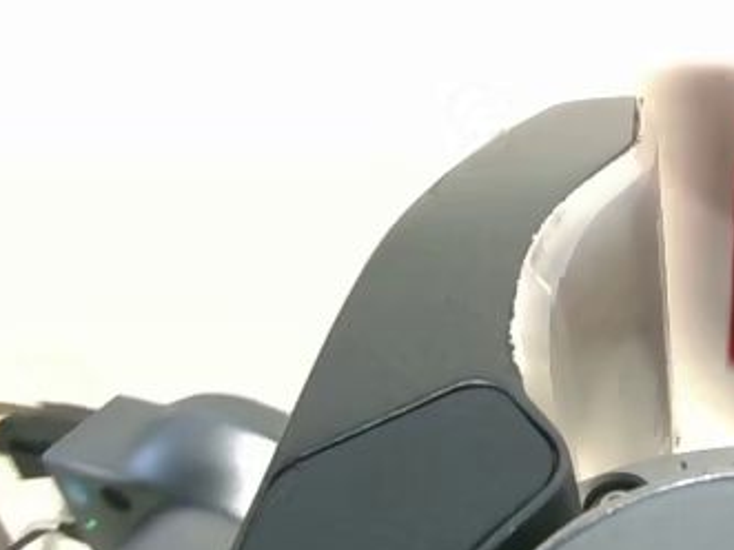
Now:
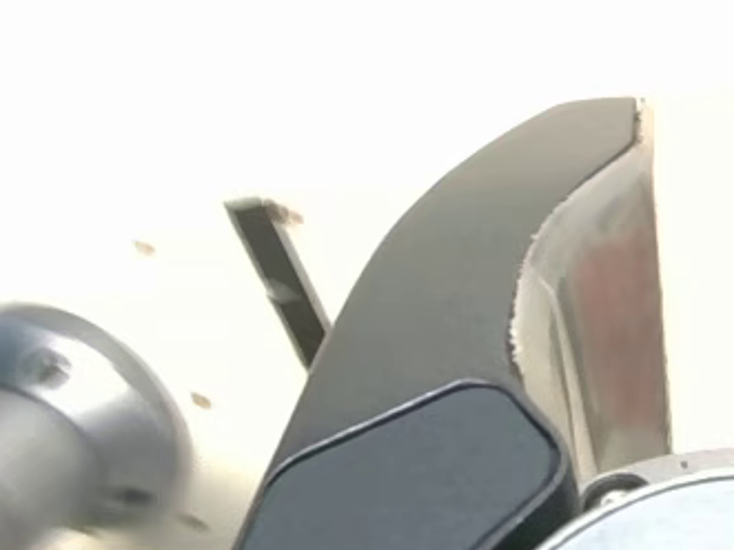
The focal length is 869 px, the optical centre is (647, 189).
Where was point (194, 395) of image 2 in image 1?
hidden
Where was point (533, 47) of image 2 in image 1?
out of view
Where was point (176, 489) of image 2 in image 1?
out of view
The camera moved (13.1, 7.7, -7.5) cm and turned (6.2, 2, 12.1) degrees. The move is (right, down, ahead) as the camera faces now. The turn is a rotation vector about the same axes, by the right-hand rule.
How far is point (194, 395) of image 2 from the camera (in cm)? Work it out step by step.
Same point in image 1: hidden, so can't triangulate
Depth by eye: about 33.5 cm
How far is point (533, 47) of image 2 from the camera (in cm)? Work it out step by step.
Same point in image 1: out of view, so can't triangulate
Depth by eye: about 25.0 cm
